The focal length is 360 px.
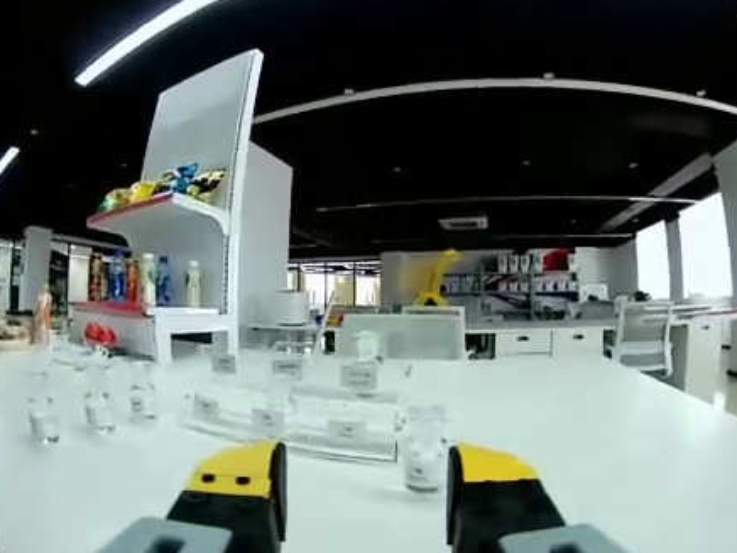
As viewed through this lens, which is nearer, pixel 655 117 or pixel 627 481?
pixel 627 481

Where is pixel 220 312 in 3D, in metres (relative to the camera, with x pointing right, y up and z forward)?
(-0.549, -0.132, 1.244)

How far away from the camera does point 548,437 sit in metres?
0.427

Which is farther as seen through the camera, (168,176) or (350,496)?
(168,176)

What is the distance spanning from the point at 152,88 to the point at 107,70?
82.2 centimetres

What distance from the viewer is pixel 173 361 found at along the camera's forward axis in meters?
0.998

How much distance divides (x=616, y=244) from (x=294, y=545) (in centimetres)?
635.3

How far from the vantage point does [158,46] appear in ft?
6.705

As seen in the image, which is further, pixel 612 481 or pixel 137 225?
pixel 137 225

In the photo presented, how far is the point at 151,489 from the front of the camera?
0.869 feet

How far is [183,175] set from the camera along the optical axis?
112.0cm

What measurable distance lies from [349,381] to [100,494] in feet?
1.122

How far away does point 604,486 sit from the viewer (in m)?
0.262

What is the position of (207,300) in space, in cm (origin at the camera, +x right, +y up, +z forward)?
(-61.4, -9.0, 126.1)

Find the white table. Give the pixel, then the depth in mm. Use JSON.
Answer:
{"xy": [627, 486], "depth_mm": 246}

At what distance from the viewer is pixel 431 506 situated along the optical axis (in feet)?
0.938

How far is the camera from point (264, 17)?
79.37 inches

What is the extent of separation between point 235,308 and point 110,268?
1.703 feet

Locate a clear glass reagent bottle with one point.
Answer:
(421,454)
